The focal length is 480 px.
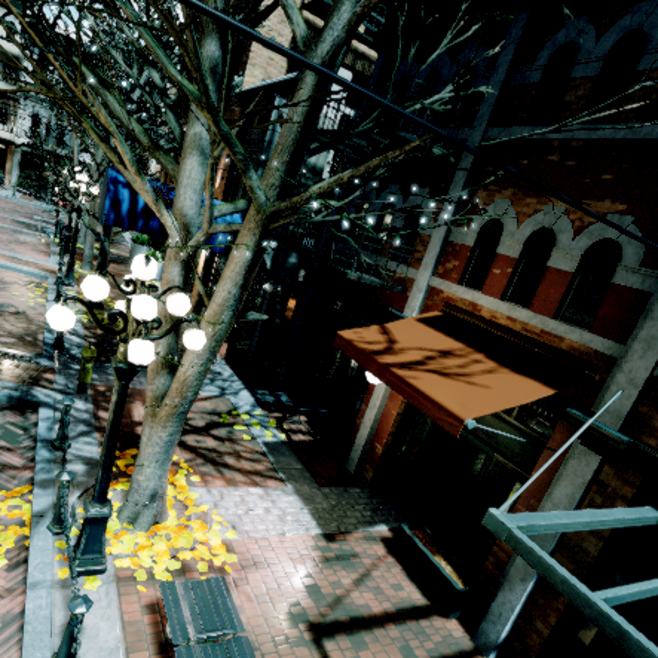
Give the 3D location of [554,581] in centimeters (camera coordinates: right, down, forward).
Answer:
(147, 165, 297)

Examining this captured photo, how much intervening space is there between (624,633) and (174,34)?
14.4ft

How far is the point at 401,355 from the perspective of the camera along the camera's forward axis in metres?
6.83

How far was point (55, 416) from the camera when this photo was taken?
26.7 feet

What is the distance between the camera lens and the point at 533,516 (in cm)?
364

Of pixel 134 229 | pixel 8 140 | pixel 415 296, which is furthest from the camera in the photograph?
pixel 8 140

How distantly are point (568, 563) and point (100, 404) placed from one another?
830 centimetres

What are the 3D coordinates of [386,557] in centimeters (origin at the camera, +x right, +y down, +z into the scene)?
(92, 367, 722)

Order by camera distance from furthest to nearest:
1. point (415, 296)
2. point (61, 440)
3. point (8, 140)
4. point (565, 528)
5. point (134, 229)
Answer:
point (8, 140), point (134, 229), point (415, 296), point (61, 440), point (565, 528)

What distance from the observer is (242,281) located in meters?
5.19

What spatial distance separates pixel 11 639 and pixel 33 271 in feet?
50.3

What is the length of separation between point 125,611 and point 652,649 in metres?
4.84

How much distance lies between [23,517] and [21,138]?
1505 inches

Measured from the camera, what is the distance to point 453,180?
8.76m

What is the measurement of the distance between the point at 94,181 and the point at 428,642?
18627 mm

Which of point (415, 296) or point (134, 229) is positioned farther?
point (134, 229)

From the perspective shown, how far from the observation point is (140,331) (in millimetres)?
4300

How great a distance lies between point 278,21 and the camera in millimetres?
15123

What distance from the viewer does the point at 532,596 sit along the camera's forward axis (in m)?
5.66

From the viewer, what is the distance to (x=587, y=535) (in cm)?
531

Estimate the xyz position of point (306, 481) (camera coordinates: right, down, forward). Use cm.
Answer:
(-43, 292, 868)

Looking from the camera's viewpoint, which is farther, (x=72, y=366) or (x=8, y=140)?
(x=8, y=140)

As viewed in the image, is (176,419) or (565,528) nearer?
(565,528)
